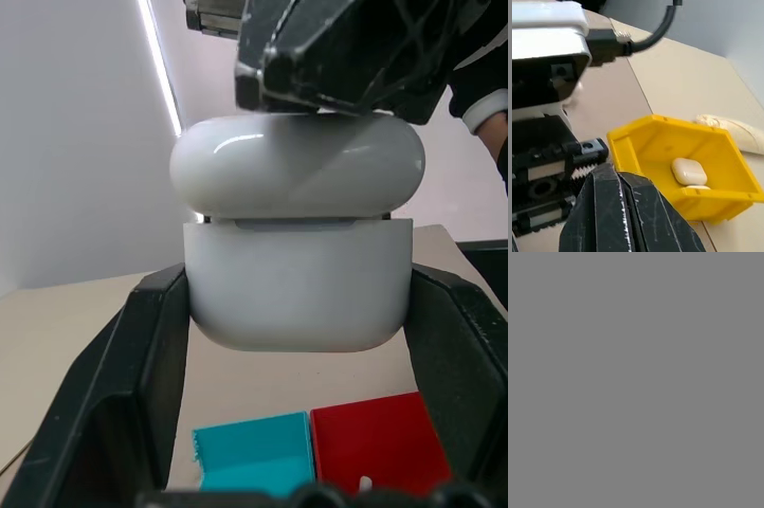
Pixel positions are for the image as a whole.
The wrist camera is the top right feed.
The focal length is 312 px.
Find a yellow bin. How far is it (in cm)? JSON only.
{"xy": [643, 146], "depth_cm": 40.9}
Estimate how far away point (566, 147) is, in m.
0.14
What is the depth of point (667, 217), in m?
0.07
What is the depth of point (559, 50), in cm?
11.6
